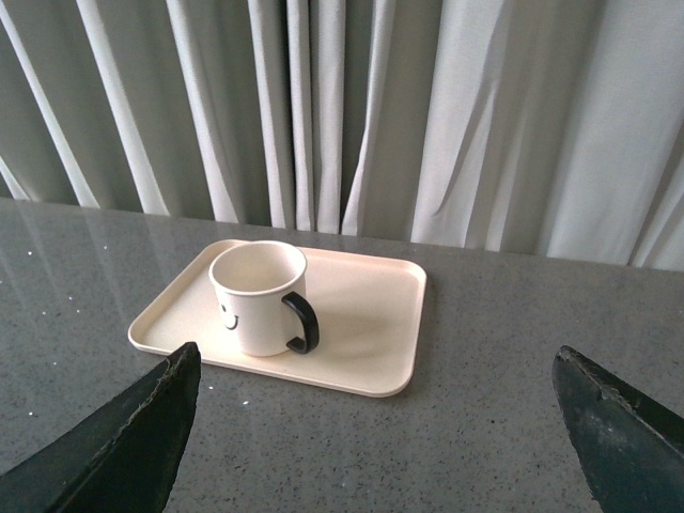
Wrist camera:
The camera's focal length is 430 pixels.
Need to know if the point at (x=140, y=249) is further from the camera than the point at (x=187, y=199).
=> No
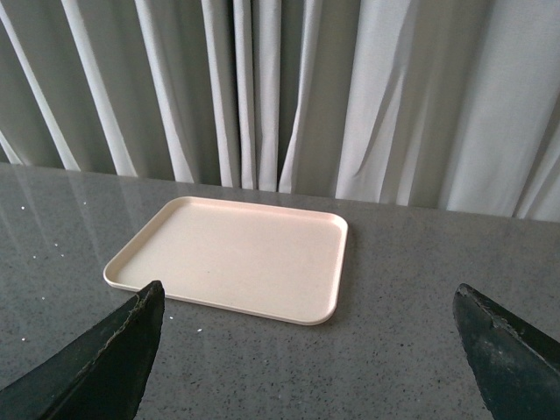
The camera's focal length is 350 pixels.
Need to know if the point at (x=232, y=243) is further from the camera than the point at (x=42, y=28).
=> No
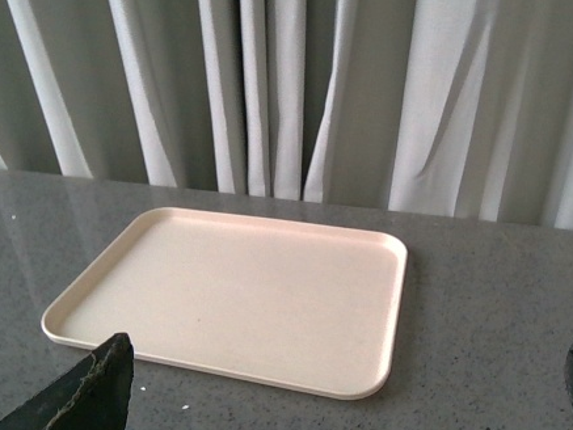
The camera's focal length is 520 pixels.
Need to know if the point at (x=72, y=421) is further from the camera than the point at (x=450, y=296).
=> No
